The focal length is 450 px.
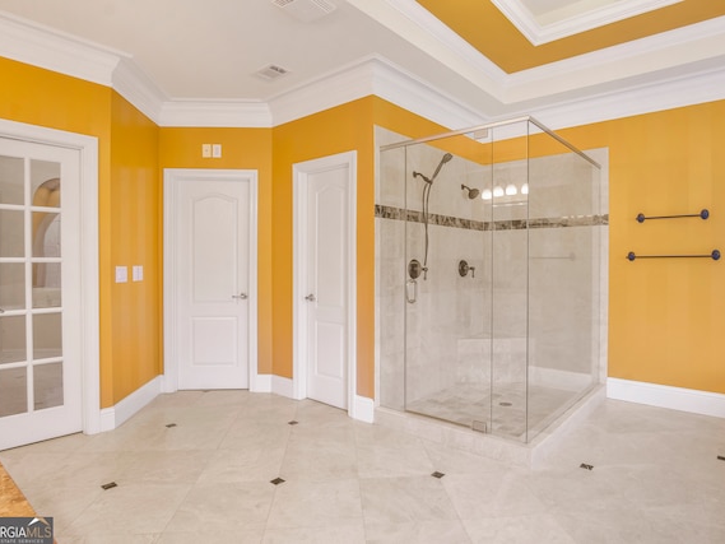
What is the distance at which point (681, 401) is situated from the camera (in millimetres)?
3557

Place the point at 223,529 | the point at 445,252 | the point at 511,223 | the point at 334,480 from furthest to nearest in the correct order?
the point at 445,252 → the point at 511,223 → the point at 334,480 → the point at 223,529

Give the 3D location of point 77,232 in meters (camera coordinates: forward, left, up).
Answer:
(3.22, 2.00, 0.28)

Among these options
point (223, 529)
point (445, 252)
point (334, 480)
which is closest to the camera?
point (223, 529)

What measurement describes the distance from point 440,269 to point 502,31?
186 cm

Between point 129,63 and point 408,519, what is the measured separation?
3.56 m

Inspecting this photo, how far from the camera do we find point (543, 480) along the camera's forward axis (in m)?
2.45

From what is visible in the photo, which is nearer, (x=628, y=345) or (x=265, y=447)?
(x=265, y=447)

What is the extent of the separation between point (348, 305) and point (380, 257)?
465 millimetres

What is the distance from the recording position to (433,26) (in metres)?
3.15

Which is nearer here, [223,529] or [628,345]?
[223,529]

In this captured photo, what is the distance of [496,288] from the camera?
10.0 ft

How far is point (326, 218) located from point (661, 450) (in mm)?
2936

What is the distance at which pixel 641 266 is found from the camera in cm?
376

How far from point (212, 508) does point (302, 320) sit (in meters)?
1.90

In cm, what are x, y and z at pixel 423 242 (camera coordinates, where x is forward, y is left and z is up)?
(359, -50, 24)

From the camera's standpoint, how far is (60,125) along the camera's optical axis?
3087 millimetres

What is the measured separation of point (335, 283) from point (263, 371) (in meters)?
1.20

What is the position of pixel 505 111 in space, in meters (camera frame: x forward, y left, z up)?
(4.37, -1.42, 1.59)

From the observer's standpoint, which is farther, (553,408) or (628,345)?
(628,345)

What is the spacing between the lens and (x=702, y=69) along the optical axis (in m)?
3.31

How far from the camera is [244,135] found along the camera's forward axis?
420cm

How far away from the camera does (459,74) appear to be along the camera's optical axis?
3.52 m
